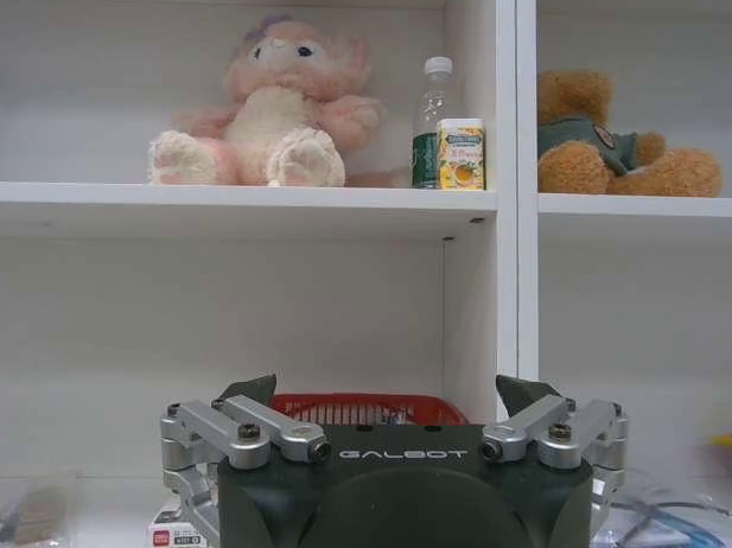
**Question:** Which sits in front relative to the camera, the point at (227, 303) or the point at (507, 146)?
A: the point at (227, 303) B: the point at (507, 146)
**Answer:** B

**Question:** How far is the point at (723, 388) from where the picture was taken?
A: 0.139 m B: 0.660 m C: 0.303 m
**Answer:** B

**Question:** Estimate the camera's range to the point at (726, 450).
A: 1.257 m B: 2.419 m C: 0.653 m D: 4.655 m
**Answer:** C

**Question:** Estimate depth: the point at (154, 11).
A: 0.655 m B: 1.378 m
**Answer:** A

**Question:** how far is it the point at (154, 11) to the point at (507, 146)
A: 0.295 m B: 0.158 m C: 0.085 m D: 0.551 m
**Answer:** D

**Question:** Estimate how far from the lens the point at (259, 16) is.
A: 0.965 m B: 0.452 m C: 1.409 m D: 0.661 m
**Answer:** D

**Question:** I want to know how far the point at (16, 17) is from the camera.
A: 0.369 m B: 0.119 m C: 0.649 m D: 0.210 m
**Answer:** C

